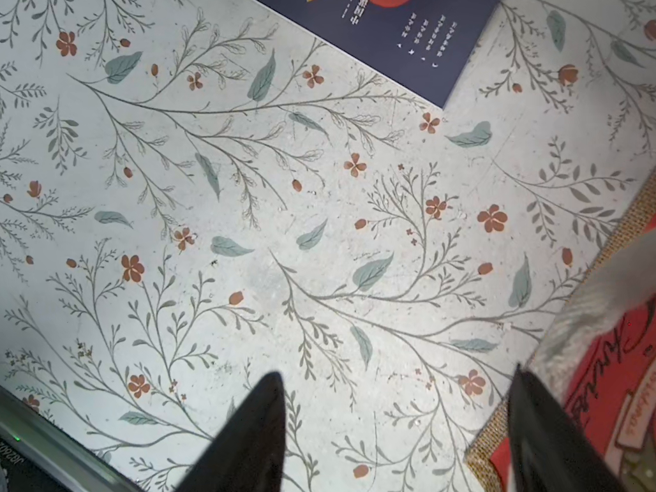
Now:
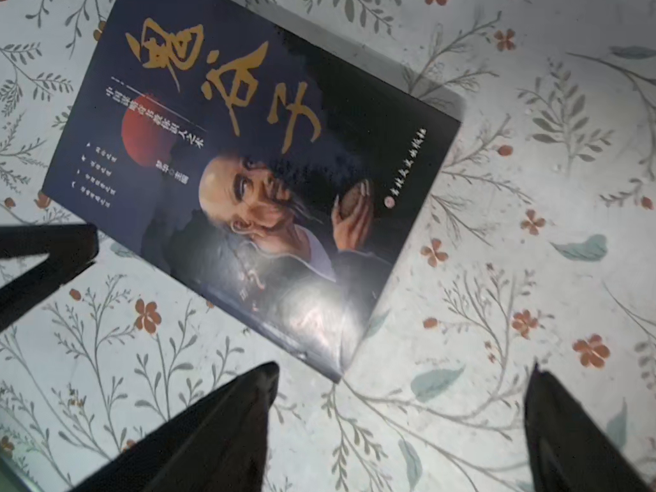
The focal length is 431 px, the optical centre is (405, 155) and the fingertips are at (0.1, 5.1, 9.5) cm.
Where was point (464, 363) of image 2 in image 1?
[393, 251]
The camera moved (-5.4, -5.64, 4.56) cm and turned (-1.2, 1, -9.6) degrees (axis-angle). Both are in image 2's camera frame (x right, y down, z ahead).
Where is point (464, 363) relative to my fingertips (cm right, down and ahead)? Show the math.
Same point in image 1: (393, 251)
Lens distortion: small
With the camera's turn undone = (393, 251) rotated by (1.2, -1, 9.6) degrees = (371, 238)
Shift in y = 238 − 363 = -125 px
Pixels from centre = 238 − 155 = 83 px
Depth = (focal length × move down − pixels from centre × move ahead) / shift = (431 × (-5.64) − 83 × 4.56) / (-125) = (-2430.84 − 378.48) / (-125) = -2809.32 / (-125) = 22.5 cm
Right of the camera ≈ 3.1 cm
Down from the camera ≈ 10.1 cm
Offset = (right, down, depth) − fingertips = (3.1, 10.1, 22.5) − (0.1, 5.1, 9.5) = (3.0, 5.0, 13.0) cm
Between the fingers? no
